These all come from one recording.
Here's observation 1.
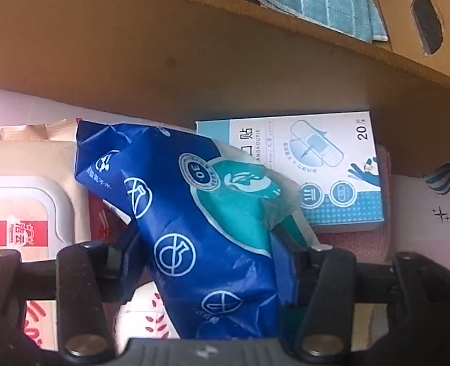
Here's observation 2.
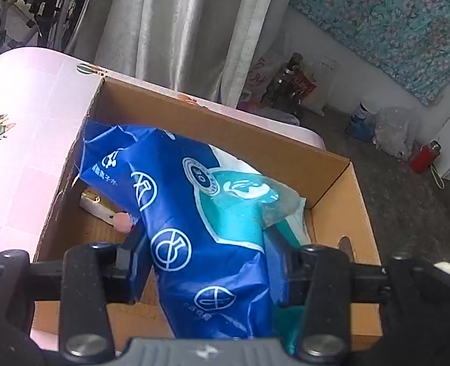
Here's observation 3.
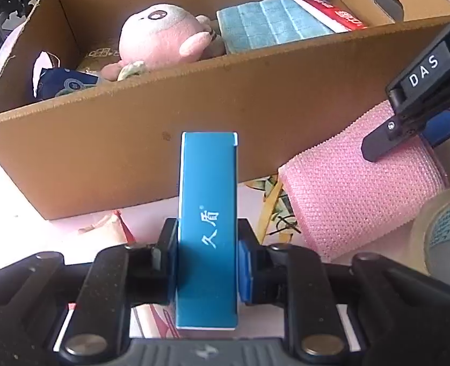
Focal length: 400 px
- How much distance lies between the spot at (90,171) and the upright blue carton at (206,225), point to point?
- 18.5 cm
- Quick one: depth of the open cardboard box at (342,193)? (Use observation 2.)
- 57.6 cm
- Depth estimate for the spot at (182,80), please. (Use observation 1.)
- 21.9 cm
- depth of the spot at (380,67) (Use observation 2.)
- 175.0 cm
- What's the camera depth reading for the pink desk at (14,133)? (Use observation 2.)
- 48.6 cm
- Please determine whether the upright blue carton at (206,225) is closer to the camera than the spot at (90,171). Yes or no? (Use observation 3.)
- yes
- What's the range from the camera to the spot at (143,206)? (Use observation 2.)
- 13.4 cm
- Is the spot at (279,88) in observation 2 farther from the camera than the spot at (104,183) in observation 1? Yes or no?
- yes
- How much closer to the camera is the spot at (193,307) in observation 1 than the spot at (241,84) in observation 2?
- 91.9 cm
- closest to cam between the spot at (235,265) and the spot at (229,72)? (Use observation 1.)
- the spot at (235,265)
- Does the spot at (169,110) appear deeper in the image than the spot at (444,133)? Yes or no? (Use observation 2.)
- no
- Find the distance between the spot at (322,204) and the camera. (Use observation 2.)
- 61.6 cm
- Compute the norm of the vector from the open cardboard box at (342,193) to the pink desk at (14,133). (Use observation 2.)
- 47.2 cm
